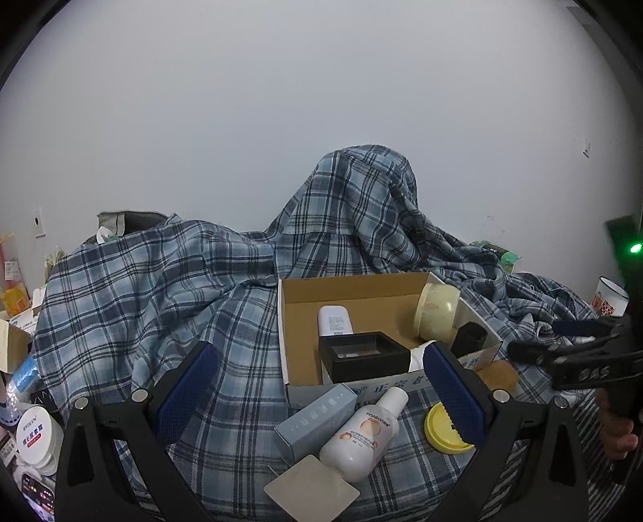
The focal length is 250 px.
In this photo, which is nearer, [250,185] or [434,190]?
[250,185]

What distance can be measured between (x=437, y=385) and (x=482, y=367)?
20.7 centimetres

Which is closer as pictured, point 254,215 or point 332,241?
point 332,241

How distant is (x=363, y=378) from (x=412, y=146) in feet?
1.619

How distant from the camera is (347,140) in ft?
1.483

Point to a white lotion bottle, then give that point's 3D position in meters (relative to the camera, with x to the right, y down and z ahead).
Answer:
[361,435], at (0.027, 0.111, 0.139)

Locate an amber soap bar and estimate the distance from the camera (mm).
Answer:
(500, 371), 206 mm

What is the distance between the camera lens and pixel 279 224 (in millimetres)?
439

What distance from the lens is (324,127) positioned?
17.12 inches

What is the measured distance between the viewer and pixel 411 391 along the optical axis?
0.710 ft

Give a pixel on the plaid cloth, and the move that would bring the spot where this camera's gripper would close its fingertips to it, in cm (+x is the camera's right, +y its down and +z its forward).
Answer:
[160, 289], offset (-21.8, -0.9, 15.4)

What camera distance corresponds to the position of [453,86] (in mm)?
407

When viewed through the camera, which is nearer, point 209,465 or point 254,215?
point 209,465

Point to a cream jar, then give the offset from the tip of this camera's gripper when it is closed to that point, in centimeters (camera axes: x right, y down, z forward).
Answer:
[435, 317], offset (12.7, 1.6, 11.8)

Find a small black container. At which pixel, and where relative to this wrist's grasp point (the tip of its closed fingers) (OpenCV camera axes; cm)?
(468, 339), offset (16.2, 4.1, 9.9)

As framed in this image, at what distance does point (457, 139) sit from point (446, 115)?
6.6cm

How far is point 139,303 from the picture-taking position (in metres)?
0.259

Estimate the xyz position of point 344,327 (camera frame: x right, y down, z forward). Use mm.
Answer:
(28, 67, 287)

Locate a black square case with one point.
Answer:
[361,355]

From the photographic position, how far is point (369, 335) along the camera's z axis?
24.8 cm

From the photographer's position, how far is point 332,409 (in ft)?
0.505

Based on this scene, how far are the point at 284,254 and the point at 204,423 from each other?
257mm

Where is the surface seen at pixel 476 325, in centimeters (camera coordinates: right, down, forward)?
(18.2, 6.3, 24.4)
